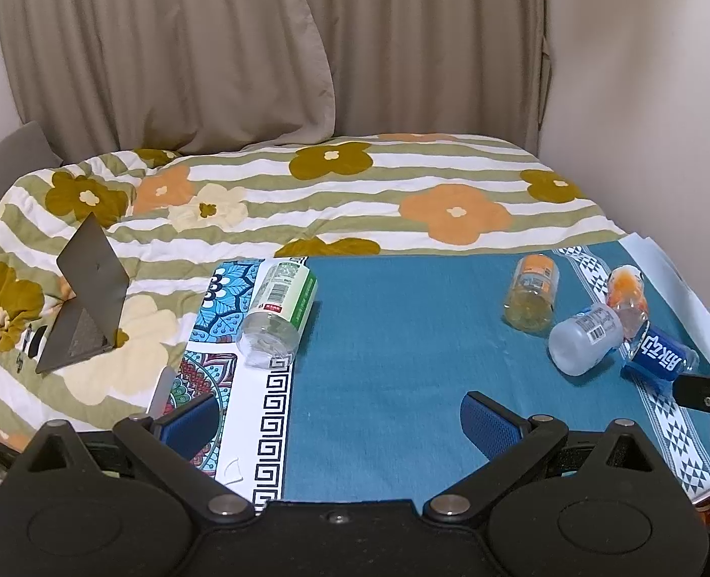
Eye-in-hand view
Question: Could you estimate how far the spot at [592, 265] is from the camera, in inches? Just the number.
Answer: 19.2

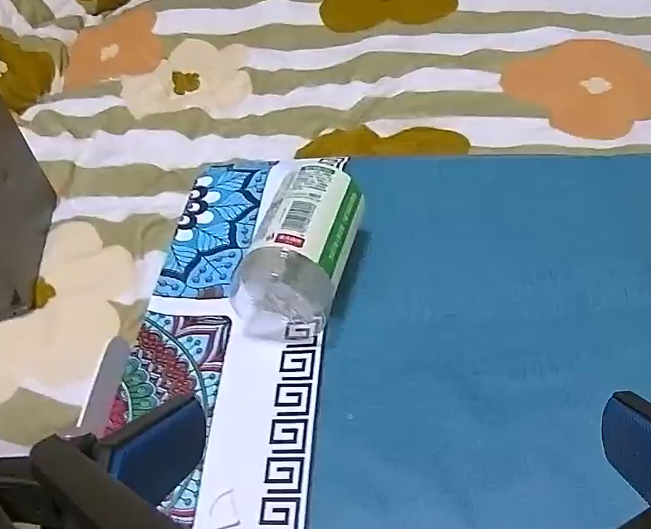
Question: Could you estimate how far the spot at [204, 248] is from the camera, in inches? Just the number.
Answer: 18.5

